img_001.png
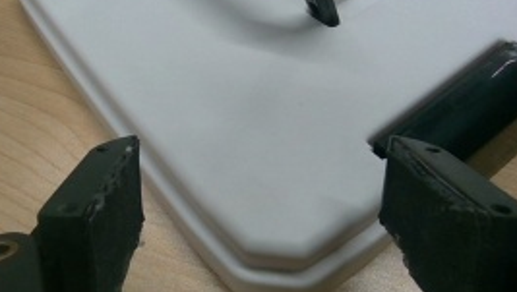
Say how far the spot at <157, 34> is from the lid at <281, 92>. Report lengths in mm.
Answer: 59
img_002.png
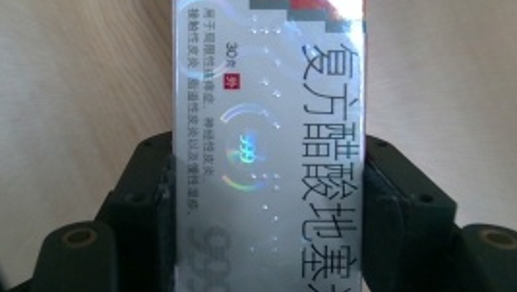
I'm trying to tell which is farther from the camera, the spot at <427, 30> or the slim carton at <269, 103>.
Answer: spot at <427, 30>
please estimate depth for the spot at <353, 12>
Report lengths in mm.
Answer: 82
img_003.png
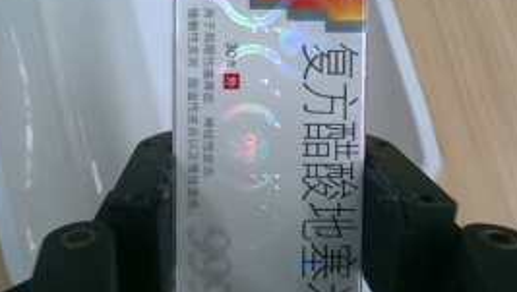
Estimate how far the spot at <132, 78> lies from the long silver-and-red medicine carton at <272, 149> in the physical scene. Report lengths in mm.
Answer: 223
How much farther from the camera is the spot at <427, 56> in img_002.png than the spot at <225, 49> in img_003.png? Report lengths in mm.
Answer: 43
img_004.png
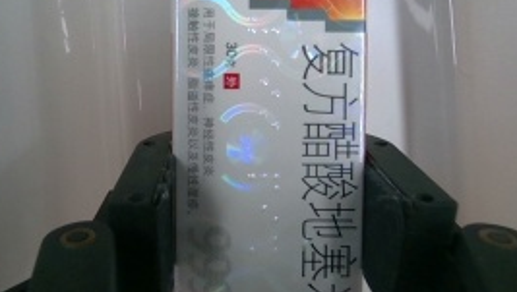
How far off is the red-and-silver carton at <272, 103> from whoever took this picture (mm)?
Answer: 90
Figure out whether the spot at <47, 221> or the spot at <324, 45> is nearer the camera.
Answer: spot at <324, 45>
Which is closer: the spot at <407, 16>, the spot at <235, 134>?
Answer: spot at <235, 134>
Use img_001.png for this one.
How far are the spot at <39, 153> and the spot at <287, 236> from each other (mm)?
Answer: 116
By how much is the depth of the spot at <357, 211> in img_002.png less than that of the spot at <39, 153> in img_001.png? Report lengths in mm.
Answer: 83
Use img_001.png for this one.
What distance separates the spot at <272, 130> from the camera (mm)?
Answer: 135
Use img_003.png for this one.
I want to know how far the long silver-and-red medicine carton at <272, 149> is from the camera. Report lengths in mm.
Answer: 90
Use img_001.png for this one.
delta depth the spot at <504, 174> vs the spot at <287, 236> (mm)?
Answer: 41
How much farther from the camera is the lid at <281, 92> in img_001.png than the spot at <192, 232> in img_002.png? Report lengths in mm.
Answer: 61
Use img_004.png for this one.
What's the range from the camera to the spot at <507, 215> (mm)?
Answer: 208
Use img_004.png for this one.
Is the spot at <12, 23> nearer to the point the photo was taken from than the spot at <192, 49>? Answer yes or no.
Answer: No
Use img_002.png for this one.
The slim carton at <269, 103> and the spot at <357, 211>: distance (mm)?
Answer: 28
